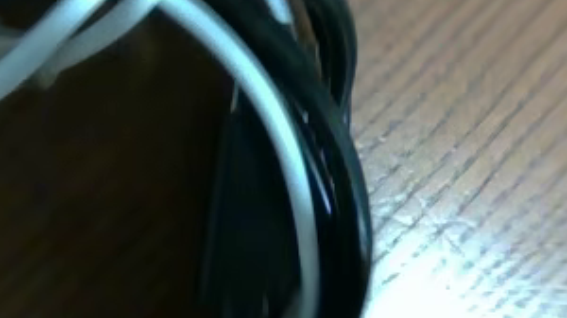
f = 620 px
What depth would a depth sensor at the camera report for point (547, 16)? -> 117 mm.
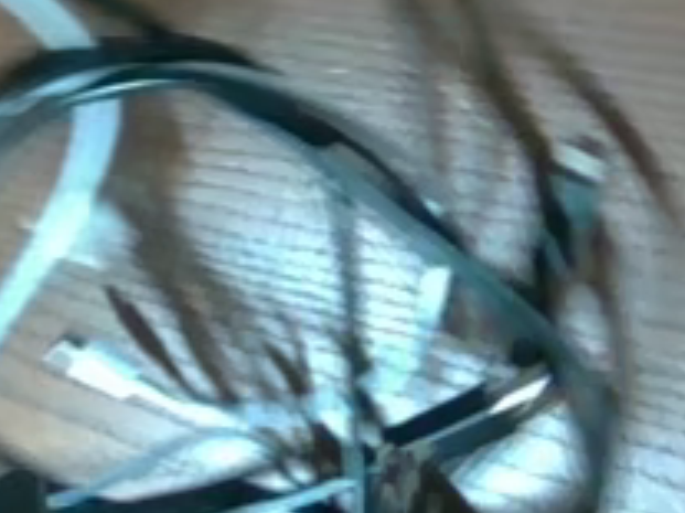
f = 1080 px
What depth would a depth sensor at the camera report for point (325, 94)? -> 257 mm.
